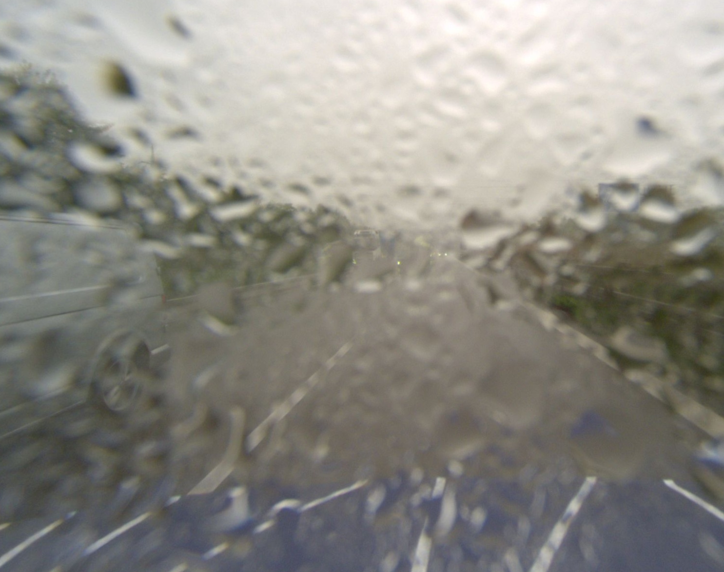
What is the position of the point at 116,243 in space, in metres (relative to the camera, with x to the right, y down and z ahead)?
(-2.33, -0.44, 4.90)

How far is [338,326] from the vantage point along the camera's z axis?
10359 mm

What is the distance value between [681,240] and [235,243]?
4861 centimetres

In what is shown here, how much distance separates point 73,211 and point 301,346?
24.6m

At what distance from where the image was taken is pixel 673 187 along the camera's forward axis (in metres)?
42.6

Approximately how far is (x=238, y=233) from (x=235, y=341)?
38744 mm

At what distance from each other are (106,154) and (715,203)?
2293 inches

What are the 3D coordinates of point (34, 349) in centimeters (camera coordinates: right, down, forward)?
(-234, 44, 384)

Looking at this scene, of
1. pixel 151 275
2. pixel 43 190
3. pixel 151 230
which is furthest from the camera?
pixel 151 230

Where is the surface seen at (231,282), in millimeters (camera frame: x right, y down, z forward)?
(-7909, -328, 30641)

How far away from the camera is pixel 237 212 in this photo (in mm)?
47078

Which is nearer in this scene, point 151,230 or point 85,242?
point 85,242

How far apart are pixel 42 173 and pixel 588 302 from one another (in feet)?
83.1

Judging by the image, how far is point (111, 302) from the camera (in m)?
4.74

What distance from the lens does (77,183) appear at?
27074mm

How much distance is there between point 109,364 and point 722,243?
50201 mm

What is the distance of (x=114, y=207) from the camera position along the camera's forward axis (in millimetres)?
30937

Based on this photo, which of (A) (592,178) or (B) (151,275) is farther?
(A) (592,178)

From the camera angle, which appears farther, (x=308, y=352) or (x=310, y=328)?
(x=310, y=328)

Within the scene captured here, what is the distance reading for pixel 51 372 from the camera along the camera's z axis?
394 cm

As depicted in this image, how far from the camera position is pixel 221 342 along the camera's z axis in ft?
23.3

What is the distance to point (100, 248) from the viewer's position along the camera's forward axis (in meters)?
4.68

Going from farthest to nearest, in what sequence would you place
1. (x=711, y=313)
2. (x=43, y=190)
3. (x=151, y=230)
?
(x=151, y=230) → (x=43, y=190) → (x=711, y=313)
